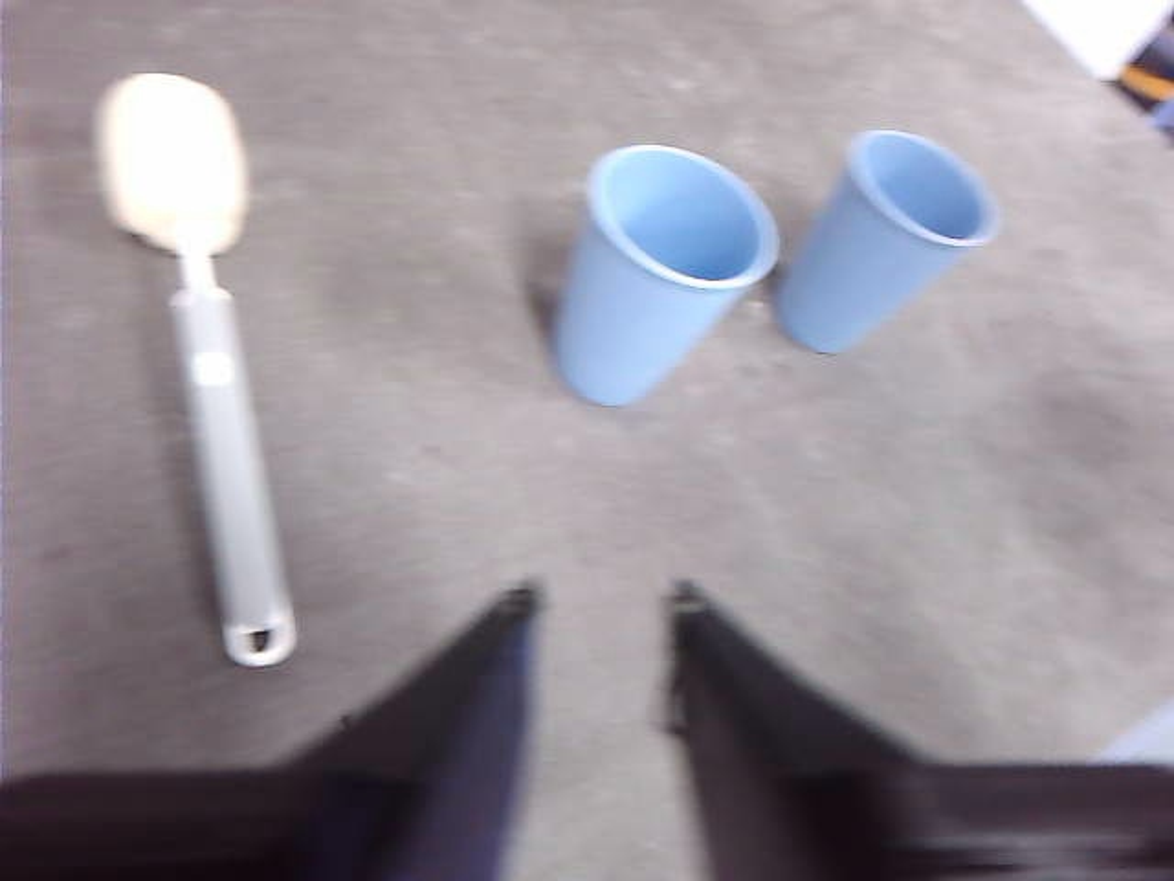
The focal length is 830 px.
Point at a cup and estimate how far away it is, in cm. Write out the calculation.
Position in the image: (679, 237)
Edges: (554, 349), (726, 170)
Size in pixels = sqrt((726 - 554)^2 + (349 - 170)^2) = 248 px
Actual size ≈ 11.6 cm
Distance = focal length * actual size / size in pixels = 830 * 11.6 / 248 = 38.8 cm
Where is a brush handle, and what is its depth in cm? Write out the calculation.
Position in the image: (250, 579)
Edges: (203, 480), (262, 471)
Size in pixels = sqrt((262 - 203)^2 + (480 - 471)^2) = 60 px
Actual size ≈ 2.2 cm
Distance = focal length * actual size / size in pixels = 830 * 2.2 / 60 = 30.4 cm
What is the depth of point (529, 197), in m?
0.49
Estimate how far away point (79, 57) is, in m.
0.44
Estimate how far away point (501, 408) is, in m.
0.40
